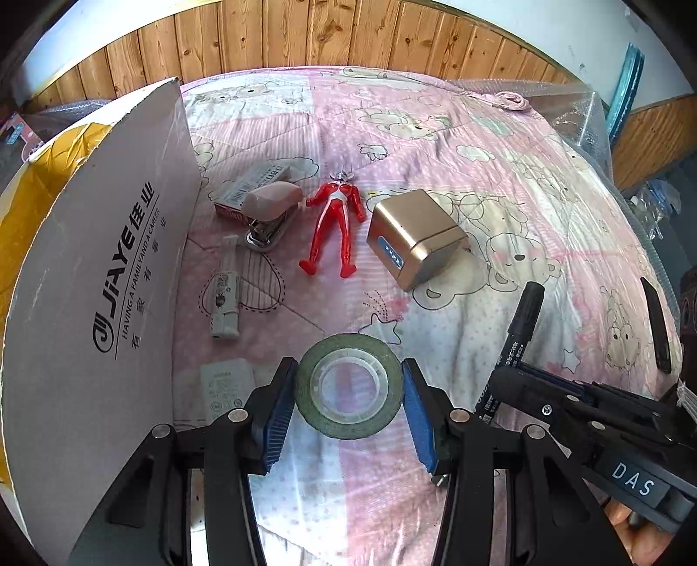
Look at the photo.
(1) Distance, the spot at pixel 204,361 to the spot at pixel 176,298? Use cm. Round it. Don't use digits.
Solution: five centimetres
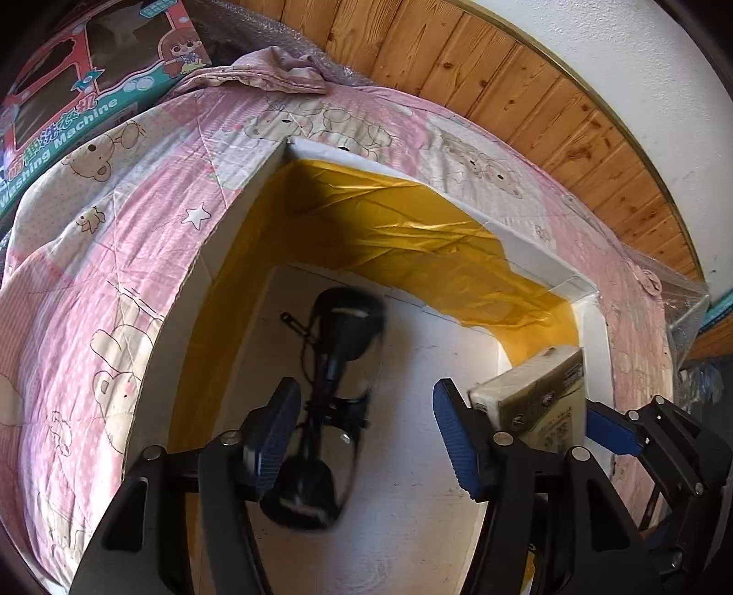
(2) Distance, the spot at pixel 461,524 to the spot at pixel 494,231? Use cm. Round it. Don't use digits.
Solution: twenty-three centimetres
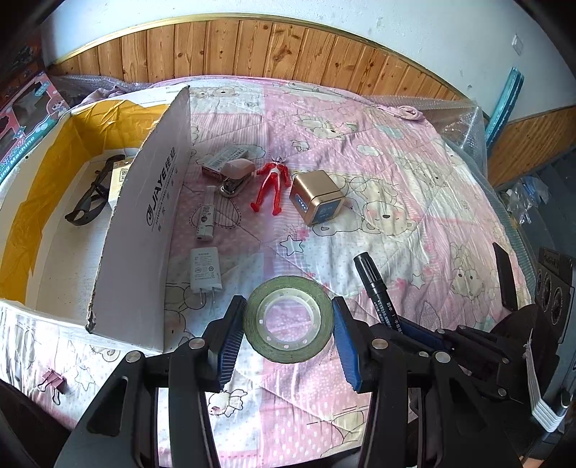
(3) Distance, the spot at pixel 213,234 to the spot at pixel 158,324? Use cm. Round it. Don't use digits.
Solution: twelve centimetres
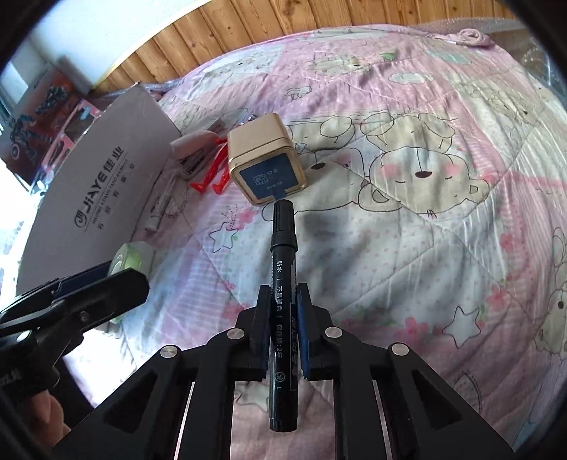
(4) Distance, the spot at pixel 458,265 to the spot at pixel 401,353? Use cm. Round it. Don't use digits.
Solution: eight centimetres
